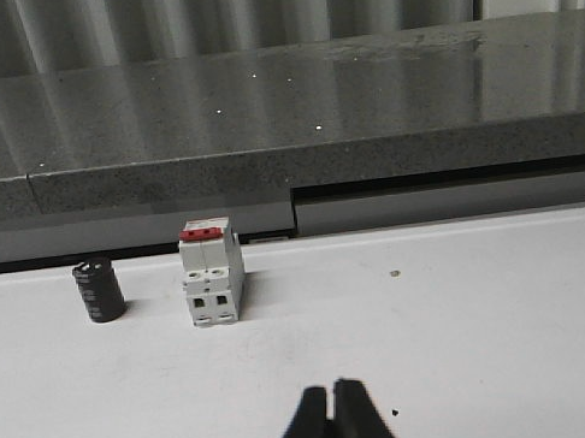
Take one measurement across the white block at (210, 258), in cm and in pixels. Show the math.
Actual span ≈ 8.4 cm
Edge pixels: (206, 219), (219, 324)
Span in the image = √((219 − 206)² + (324 − 219)²) = 106 px
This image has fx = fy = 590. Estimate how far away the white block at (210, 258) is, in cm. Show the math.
Depth = focal length × actual span ÷ span in the image = 590 × 8.4 ÷ 106 = 46.8 cm
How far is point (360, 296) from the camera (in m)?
0.478
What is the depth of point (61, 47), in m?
1.088
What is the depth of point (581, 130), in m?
0.531
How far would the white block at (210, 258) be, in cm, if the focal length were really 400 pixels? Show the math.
Depth = focal length × actual span ÷ span in the image = 400 × 8.4 ÷ 106 = 31.7 cm
